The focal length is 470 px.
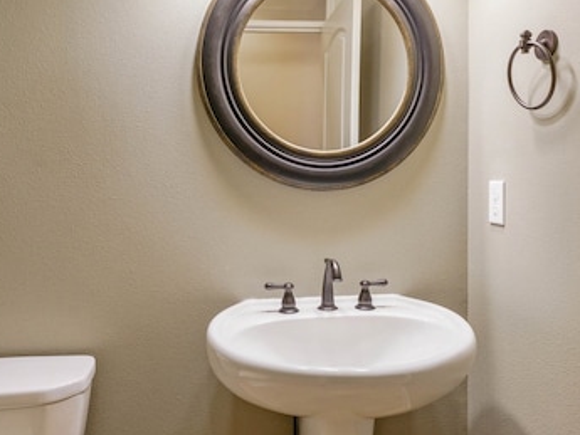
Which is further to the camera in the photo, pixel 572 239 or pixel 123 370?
pixel 123 370

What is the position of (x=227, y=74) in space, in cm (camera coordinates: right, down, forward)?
(-18, -41, 130)

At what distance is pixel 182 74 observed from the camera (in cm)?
132

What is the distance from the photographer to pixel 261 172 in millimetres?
1344

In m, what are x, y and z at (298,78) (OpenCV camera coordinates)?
(0.03, -0.41, 1.34)

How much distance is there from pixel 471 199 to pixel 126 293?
1050mm

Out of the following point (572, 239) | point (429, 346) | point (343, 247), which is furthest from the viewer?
point (343, 247)

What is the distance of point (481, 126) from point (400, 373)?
79cm

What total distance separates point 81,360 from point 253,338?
47cm

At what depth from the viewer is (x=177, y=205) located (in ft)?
4.40

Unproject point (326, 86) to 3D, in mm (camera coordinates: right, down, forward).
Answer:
(111, -392, 1355)

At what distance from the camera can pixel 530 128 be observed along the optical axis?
1.10m

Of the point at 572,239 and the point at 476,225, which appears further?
the point at 476,225

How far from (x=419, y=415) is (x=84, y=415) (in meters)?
0.94

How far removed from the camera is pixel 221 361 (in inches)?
39.7

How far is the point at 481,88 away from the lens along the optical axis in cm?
133

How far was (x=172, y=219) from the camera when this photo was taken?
1.34 m

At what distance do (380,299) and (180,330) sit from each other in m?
0.58

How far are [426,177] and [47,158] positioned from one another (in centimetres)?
110

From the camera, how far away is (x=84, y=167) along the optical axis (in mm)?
1309

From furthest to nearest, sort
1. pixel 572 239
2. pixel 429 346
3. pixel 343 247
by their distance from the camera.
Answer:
pixel 343 247
pixel 429 346
pixel 572 239

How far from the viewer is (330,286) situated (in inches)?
51.6
